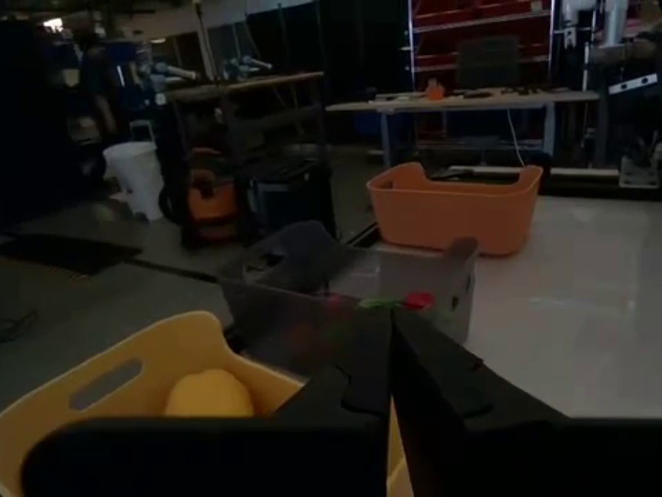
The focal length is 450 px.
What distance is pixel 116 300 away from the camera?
97.13 inches

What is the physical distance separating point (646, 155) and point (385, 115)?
284.2 centimetres

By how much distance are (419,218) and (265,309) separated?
0.264 meters

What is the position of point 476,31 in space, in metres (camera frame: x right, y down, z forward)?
(1.102, -1.642, 3.313)

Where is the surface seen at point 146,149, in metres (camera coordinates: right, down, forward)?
(-1.416, -0.760, 3.525)

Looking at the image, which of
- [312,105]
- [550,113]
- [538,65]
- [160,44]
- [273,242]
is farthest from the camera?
[160,44]

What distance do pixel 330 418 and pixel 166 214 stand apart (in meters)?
3.521

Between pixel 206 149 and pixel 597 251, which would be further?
pixel 206 149

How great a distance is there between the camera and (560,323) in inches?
15.49

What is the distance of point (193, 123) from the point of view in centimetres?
366.0

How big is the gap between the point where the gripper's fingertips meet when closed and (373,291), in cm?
35.1

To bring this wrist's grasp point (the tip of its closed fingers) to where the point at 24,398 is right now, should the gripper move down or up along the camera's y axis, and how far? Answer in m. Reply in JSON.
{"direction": "down", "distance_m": 0.065}

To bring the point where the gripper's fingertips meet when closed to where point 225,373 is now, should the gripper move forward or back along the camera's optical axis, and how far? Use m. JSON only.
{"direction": "forward", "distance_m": 0.205}

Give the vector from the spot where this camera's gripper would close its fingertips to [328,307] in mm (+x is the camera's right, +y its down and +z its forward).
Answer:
(-17, 22, 213)

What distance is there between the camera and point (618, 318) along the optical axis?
386 millimetres

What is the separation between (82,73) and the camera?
13.254 feet

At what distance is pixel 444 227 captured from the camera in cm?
53.1

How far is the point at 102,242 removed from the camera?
3.434 m

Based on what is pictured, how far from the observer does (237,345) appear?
38.9 centimetres

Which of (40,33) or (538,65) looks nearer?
(538,65)

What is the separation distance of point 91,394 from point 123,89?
4269 millimetres

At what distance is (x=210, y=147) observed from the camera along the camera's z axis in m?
3.455

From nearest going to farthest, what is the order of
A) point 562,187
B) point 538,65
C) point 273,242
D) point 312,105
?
1. point 273,242
2. point 562,187
3. point 538,65
4. point 312,105

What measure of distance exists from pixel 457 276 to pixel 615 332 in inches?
6.20

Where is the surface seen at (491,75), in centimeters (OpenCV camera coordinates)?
(114.1, -122.6, 310.3)

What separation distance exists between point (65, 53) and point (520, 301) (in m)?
4.737
